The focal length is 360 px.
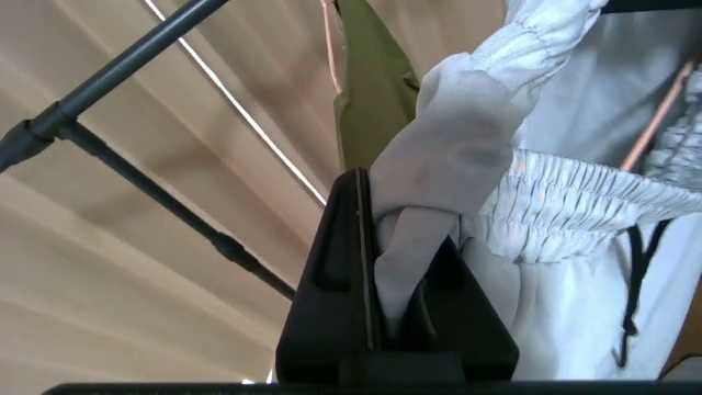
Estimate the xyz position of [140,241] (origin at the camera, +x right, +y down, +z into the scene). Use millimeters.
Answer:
(-424, 93, 731)

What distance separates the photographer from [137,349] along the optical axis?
35.56 inches

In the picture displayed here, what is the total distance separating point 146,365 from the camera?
945 mm

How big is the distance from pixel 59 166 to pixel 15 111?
3.90 inches

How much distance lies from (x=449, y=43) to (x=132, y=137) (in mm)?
657

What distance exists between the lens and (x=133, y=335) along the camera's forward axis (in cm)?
87.5

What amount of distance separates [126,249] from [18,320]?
0.263 m

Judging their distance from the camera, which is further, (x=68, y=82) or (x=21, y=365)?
(x=21, y=365)

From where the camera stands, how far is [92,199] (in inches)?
25.44

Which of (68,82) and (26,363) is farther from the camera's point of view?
(26,363)

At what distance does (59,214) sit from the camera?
2.098 feet

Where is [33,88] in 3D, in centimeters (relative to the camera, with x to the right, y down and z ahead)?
(-47.3, -16.4, 53.4)

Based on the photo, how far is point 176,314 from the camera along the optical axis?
89.6 centimetres

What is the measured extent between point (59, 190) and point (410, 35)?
71.2 cm

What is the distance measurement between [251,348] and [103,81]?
0.943 meters

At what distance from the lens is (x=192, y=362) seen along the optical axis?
102.6 centimetres

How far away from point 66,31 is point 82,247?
15.85 inches

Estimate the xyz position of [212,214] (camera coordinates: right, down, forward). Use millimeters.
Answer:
(-298, 39, 790)

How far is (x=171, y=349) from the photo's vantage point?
37.74 inches

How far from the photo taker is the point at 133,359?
35.90 inches
